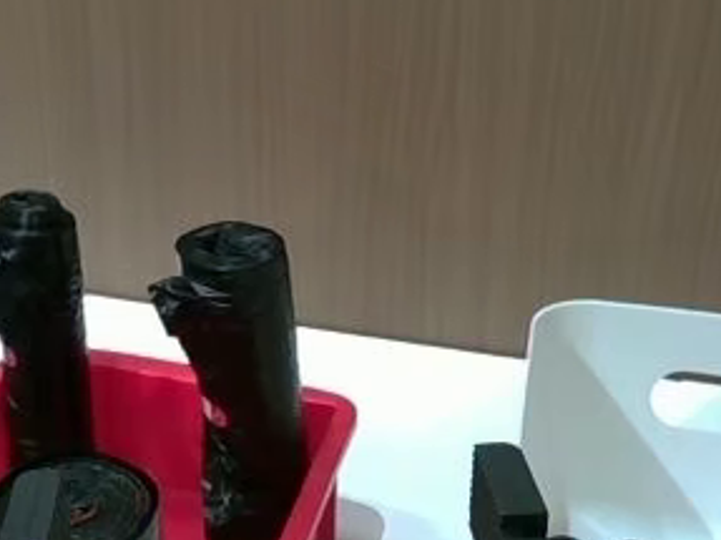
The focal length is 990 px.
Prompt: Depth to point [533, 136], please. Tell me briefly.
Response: About 22.6 in.

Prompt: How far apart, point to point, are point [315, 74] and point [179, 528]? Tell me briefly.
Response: Close to 10.6 in.

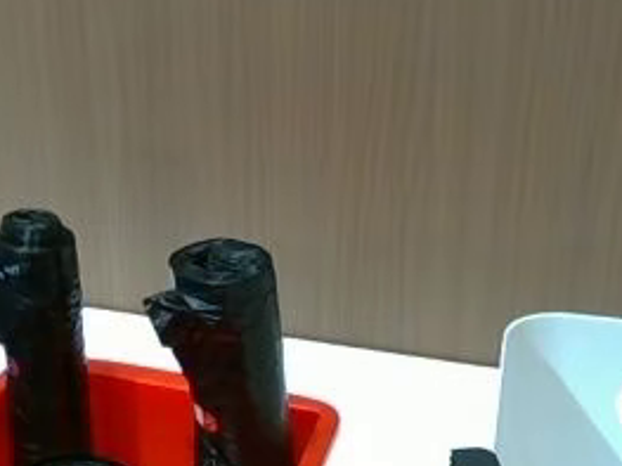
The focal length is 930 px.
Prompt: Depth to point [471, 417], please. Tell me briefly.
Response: About 22.7 in.

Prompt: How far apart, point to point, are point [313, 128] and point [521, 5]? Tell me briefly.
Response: Close to 5.8 in.

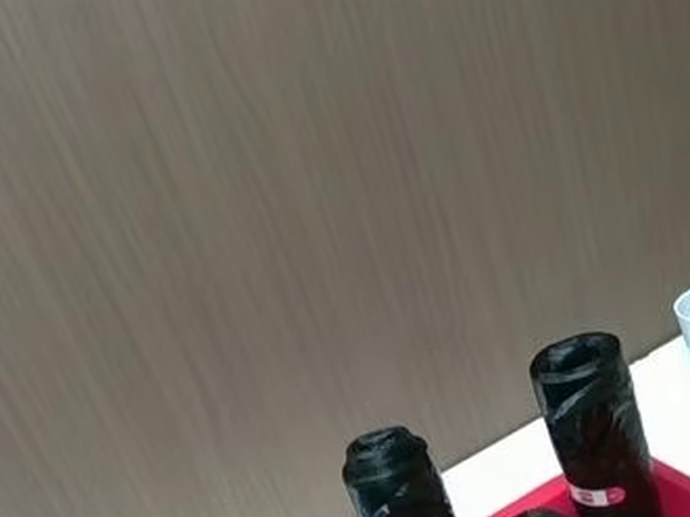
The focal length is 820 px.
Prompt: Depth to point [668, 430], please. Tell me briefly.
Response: About 22.6 in.

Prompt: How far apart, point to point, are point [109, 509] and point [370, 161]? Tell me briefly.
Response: Close to 11.3 in.

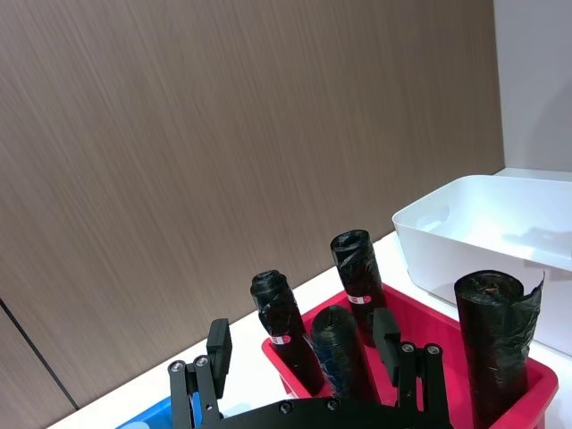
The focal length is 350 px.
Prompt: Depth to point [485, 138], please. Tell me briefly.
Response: About 31.0 in.

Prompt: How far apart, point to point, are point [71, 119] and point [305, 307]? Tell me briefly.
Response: Close to 17.2 in.

